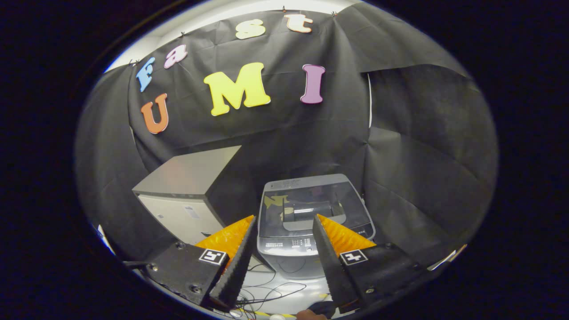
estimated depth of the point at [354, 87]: 72.1 cm
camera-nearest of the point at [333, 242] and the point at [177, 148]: the point at [333, 242]
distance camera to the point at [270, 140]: 87.5 cm
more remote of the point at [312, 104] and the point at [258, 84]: the point at [312, 104]
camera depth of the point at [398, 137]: 59.3 cm
